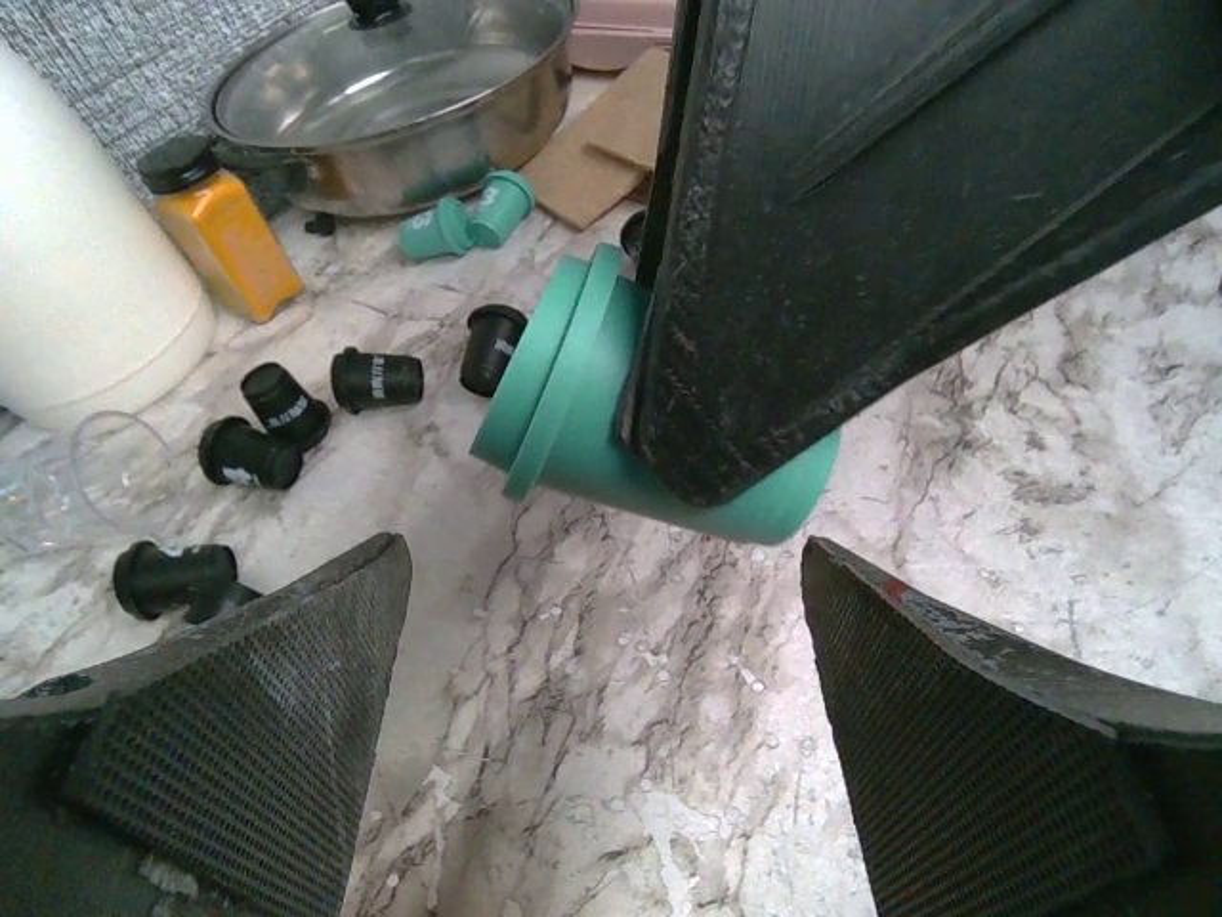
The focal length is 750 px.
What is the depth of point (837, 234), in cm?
7.5
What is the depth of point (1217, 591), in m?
0.271
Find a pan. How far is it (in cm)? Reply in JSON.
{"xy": [392, 86], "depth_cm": 60.3}
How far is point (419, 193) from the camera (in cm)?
49.7
